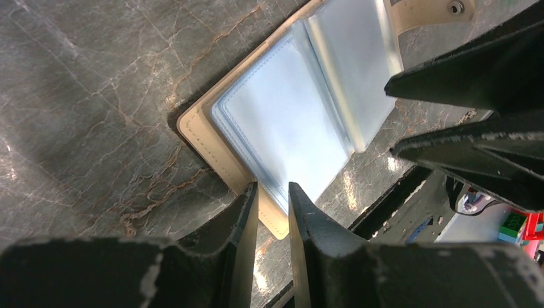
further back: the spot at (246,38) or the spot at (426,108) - The spot at (426,108).
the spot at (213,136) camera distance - 12.9 centimeters.
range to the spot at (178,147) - 12.4 centimeters.
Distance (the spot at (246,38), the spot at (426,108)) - 20.5 centimeters.
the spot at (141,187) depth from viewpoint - 11.8 centimeters.
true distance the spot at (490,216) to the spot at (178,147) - 64.1 centimeters.
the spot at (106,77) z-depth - 10.0 centimeters.
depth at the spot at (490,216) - 54.5 centimeters.
